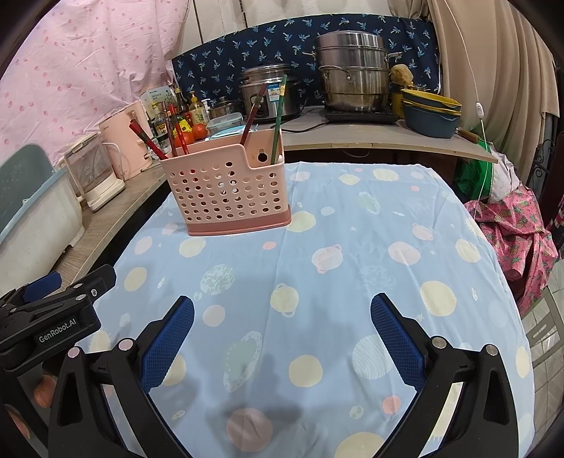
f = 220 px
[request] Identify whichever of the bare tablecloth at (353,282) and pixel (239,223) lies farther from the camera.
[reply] pixel (239,223)
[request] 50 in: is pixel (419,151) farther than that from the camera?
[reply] no
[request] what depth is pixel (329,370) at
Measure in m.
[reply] 0.18 m
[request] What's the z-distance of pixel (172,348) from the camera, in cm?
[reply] 8 cm
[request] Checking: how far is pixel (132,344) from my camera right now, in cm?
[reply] 6 cm
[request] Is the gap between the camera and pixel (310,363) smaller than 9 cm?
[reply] no
